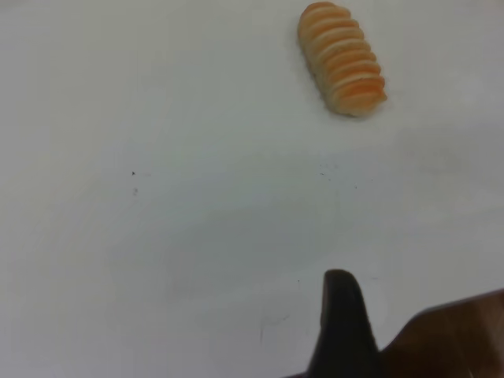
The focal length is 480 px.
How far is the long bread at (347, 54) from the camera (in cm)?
50.2
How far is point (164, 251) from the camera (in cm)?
45.5
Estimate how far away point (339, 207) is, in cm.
46.1
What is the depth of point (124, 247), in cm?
46.0
